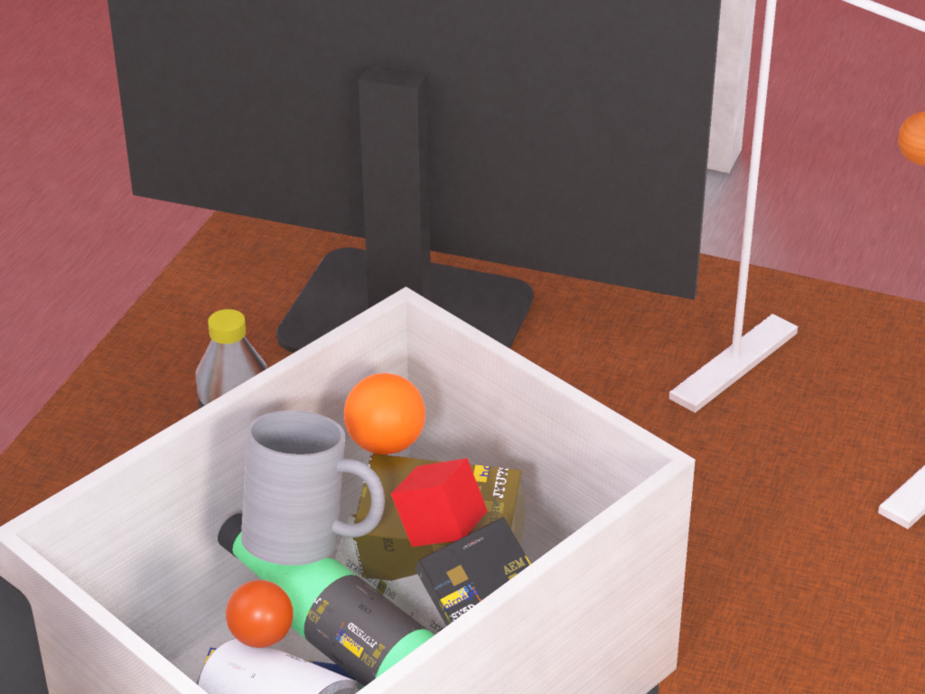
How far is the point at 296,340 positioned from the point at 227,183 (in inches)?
6.44

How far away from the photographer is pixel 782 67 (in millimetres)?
3659

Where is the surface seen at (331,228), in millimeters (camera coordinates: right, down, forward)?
(-124, -113, 1877)

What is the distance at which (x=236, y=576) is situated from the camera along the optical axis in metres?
1.579

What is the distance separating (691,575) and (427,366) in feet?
0.926

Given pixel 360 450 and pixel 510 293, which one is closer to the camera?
pixel 360 450

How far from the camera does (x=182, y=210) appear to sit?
3301 millimetres

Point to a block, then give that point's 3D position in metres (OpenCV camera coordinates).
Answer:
[439, 502], at (-0.017, 0.112, 1.423)

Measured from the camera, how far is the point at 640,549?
1425mm

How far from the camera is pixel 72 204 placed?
3.315 m

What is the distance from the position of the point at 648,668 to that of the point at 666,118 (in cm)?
47.3

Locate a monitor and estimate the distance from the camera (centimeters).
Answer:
(433, 139), 177.8 centimeters

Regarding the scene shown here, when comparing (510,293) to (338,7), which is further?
(510,293)

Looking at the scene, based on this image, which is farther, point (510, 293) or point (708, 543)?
point (510, 293)

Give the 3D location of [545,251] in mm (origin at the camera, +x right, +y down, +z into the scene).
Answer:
(76, -87, 1814)

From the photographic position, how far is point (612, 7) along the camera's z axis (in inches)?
64.57

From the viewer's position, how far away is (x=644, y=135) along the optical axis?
1.705 metres

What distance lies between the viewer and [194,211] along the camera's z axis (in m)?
3.298

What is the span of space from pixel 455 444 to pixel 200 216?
1.743 m
